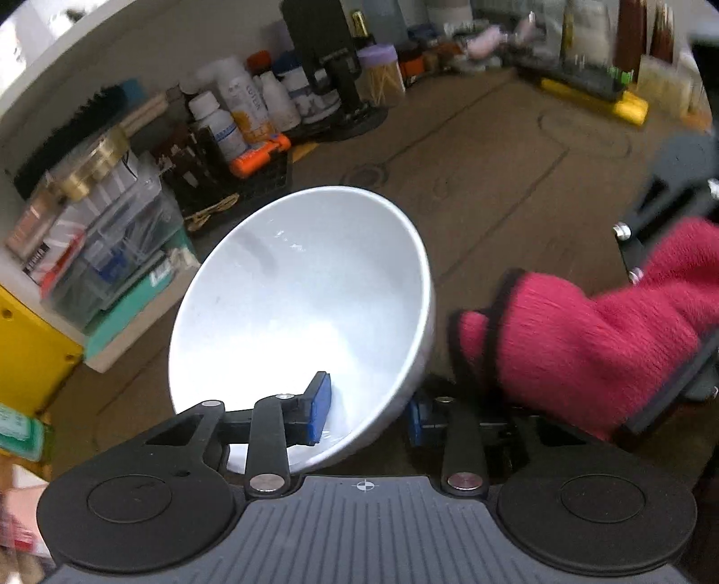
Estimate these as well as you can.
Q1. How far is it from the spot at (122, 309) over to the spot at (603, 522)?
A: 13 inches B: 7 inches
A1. A

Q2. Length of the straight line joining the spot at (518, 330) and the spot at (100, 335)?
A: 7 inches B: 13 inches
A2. B

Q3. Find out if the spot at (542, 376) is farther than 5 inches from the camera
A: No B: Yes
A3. A

